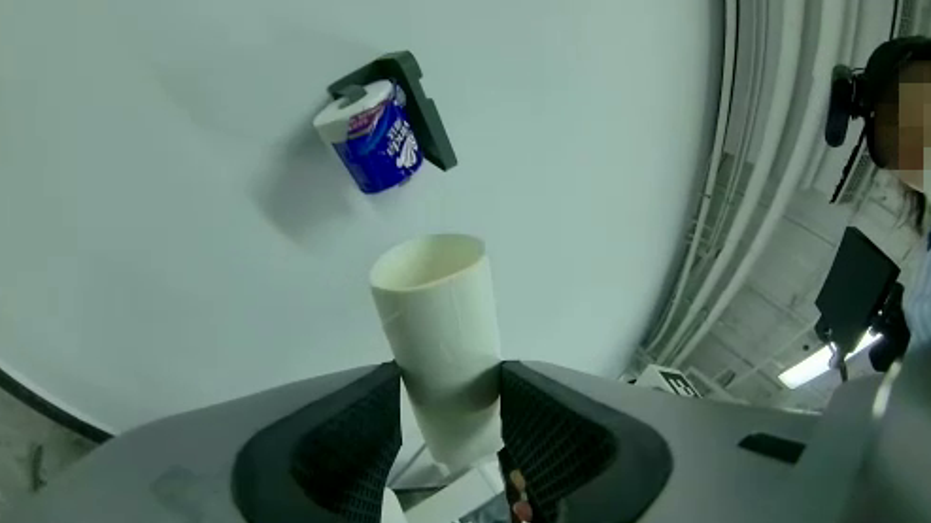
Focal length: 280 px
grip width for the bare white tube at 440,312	4 cm
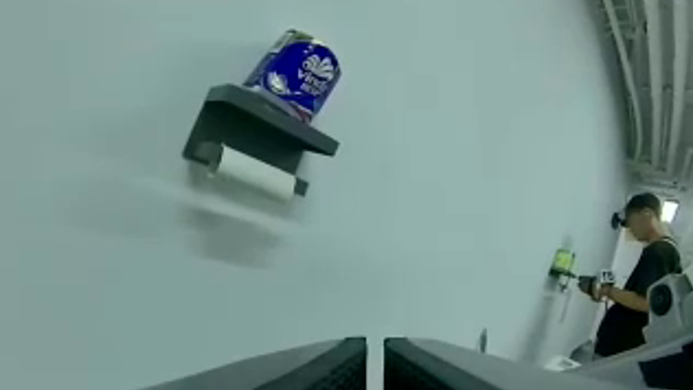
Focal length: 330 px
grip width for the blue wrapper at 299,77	9 cm
